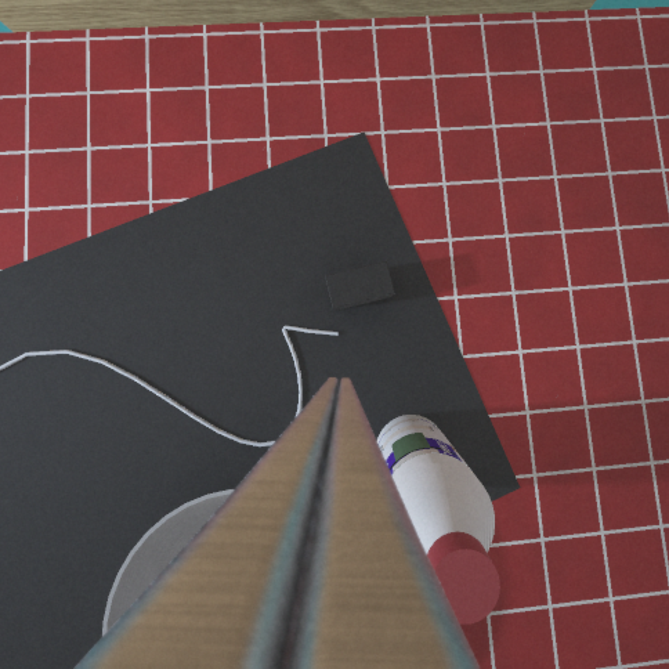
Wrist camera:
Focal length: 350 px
left or right of the gripper, the bottle? Use a full sentence. To bring the tool in line with the bottle, nudge it right.
Which way is the point at column 125, row 607, left or right of the gripper jaws? Use a full sentence. In this image, the point at column 125, row 607 sits on the gripper's left.
How far must the arm move sideways so the gripper is aligned with the point at column 409, row 105? Use a full sentence. The side-to-side move that centers the gripper on the point at column 409, row 105 is 1.5 inches right.
how much left or right till im lined up with the point at column 79, row 597
Use a full sentence. Compared with the fingertips, the point at column 79, row 597 sits off to the side by 9.4 inches left.
Along the gripper's forward direction, how far do the fingertips have left to the bottle? Use a full sentence. Projected onto the approach axis, the distance from the fingertips to the bottle comes to 2.0 inches.
Teleop check — nudging the hand 1.4 inches forward, would it still be short of the point at column 125, row 607? Yes or no? Yes.
